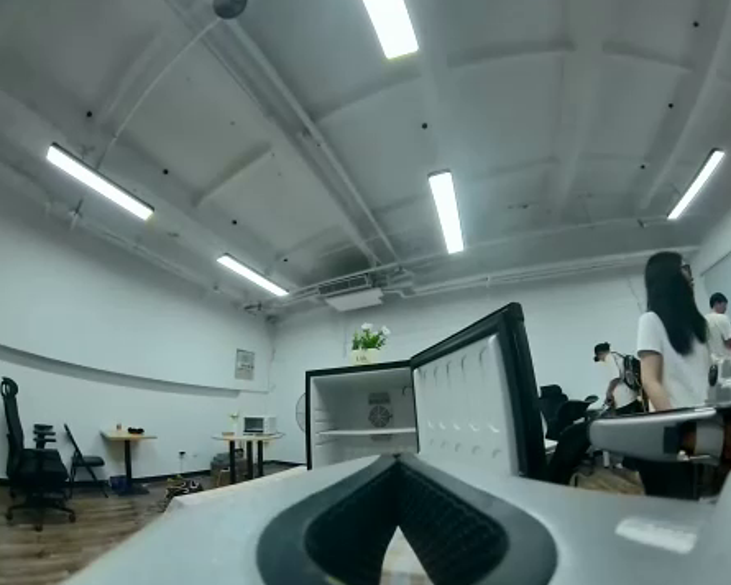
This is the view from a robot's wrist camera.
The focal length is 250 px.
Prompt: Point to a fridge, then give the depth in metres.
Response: (357, 411), 0.92 metres

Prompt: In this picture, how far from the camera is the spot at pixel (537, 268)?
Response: 3.01 metres

